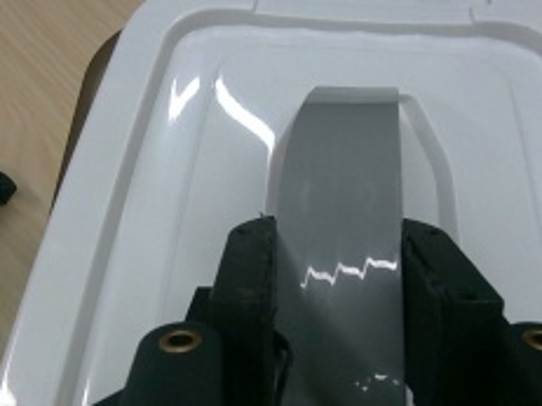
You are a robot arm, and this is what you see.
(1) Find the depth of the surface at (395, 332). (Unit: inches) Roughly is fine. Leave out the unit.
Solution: 3
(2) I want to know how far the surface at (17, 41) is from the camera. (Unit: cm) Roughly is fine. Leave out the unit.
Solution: 39
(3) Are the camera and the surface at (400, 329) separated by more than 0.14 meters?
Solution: no
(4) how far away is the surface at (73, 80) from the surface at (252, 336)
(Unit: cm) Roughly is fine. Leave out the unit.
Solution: 34
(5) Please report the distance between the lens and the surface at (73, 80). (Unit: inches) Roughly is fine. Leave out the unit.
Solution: 14
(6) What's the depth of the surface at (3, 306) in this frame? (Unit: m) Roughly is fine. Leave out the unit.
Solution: 0.28
